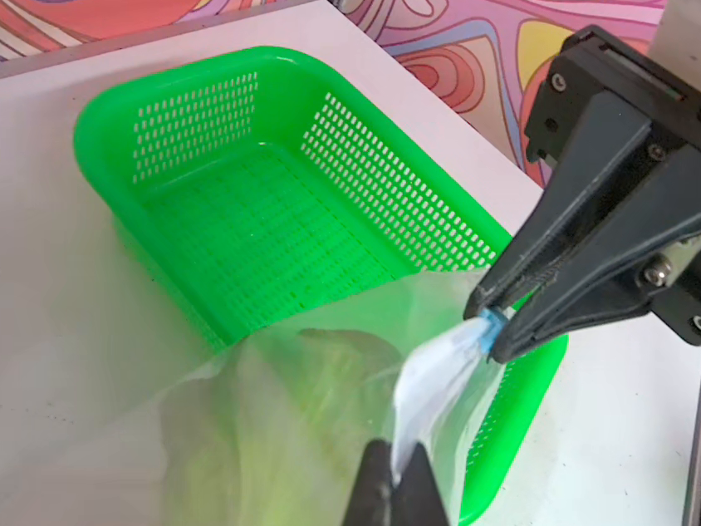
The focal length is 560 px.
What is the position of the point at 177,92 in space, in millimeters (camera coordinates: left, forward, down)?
(142, 456, -134)

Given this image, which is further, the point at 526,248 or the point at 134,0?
the point at 134,0

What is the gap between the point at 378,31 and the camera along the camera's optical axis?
870 mm

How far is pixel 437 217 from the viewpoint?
528 millimetres

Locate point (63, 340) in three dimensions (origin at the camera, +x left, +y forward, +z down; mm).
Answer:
(195, 412, 45)

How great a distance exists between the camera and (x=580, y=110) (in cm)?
18.9

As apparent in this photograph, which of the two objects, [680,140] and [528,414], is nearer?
[680,140]

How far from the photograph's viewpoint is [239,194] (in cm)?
53.7

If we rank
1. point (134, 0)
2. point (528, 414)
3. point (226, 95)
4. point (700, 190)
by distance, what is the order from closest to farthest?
point (700, 190), point (528, 414), point (226, 95), point (134, 0)

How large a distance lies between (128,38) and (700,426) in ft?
2.467

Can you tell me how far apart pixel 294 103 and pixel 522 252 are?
43.7 cm

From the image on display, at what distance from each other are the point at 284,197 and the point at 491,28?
42.1 centimetres

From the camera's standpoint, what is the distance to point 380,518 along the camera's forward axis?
8.1 cm

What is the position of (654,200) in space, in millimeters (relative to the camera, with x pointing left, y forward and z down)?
(-89, 156, -17)

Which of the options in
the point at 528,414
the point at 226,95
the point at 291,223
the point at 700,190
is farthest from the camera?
the point at 291,223

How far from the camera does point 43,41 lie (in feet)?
1.840

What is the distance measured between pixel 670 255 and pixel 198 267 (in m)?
0.377

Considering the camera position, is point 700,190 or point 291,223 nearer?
point 700,190

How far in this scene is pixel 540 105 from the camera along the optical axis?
0.675 ft

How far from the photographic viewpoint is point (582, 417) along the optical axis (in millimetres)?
559

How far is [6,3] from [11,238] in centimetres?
22.3

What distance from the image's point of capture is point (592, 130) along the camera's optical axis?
16.7 cm

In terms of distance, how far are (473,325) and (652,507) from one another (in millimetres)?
494
